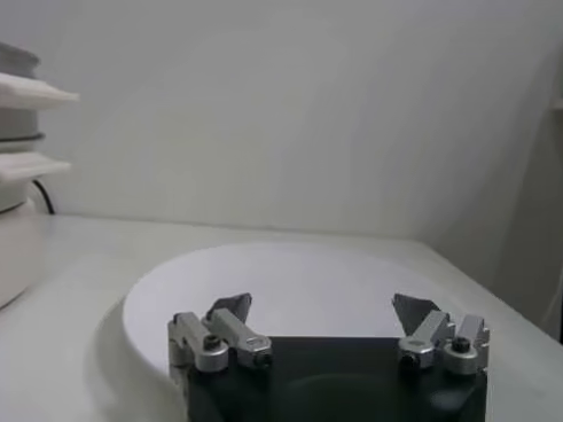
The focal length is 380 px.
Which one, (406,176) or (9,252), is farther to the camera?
(406,176)

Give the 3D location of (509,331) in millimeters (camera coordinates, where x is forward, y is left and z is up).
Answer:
(376, -239, -127)

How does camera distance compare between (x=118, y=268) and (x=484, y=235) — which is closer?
(x=118, y=268)

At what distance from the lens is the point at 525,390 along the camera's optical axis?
0.286m

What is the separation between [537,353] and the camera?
0.340m

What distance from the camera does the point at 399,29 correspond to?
1.953 feet

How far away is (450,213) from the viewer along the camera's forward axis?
677mm

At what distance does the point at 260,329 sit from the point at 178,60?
0.448 metres

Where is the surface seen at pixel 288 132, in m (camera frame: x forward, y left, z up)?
(0.625, -0.012, 0.130)

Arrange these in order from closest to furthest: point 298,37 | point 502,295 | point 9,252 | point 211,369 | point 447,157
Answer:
point 211,369
point 9,252
point 298,37
point 447,157
point 502,295

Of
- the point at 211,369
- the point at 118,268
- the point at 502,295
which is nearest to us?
the point at 211,369

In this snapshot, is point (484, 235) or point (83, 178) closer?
point (83, 178)

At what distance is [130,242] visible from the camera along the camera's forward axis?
1.789 feet

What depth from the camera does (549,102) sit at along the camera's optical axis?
63.9 cm

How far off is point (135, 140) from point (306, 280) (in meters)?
0.372

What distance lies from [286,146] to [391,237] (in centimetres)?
25.6

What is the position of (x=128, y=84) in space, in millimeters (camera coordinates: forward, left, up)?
(599, 237, 197)

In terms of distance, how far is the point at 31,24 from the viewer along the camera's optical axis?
1.894 ft

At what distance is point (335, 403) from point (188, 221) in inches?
22.03

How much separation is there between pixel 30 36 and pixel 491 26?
726mm

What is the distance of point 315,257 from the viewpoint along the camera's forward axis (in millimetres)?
486

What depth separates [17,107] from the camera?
0.294m

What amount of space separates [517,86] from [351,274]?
473 millimetres
